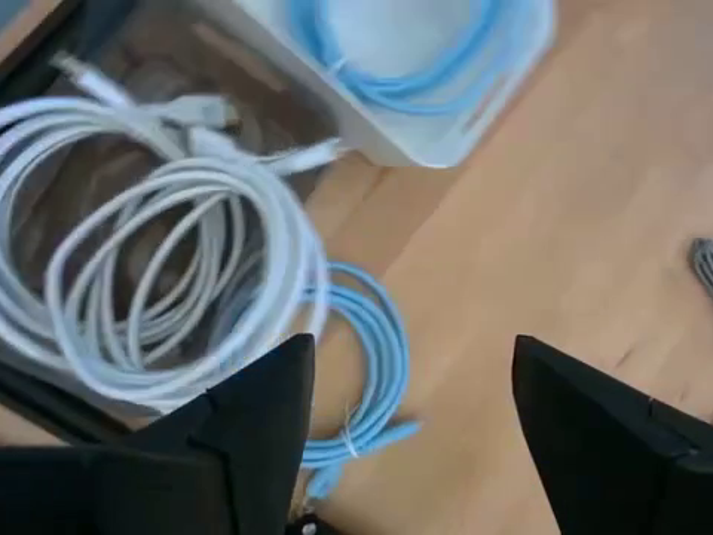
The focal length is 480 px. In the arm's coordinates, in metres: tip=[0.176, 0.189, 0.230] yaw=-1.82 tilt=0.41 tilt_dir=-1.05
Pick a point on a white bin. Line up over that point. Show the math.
White bin: pixel (394, 31)
Going straight down, the gripper lands at: (296, 285)
Gap right in the picture ≈ 0.082 m
Gap up in the picture ≈ 0.177 m
Picture right, in the arm's axes = (cos(yaw), sin(yaw)) = (cos(-1.82), sin(-1.82)) = (-0.247, -0.969)
Picture up, in the arm's axes = (-sin(yaw), cos(yaw)) = (0.969, -0.247)
Move = gap right × picture right + gap up × picture up = 0.082 × (-0.247, -0.969) + 0.177 × (0.969, -0.247) = (0.151, -0.123) m
New position = tip + move = (0.176, 0.189) + (0.151, -0.123) = (0.327, 0.066) m
Length of the move = √(0.151² + (-0.123)²) = 0.195 m
Lined up before moving (within 0.02 m)? 0.195 ≥ 0.02, so no
